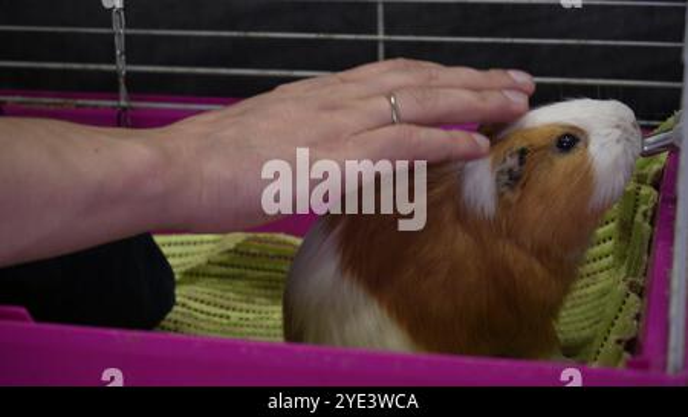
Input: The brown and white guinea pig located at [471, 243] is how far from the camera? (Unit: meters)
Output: 0.722 m
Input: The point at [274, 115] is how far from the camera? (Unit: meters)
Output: 0.684 m
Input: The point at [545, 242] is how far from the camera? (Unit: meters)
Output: 0.726 m
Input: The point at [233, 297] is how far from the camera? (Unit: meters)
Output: 0.944 m
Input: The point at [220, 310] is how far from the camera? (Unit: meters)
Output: 0.923 m
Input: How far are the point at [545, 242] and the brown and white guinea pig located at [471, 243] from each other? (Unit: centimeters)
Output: 3.8 cm
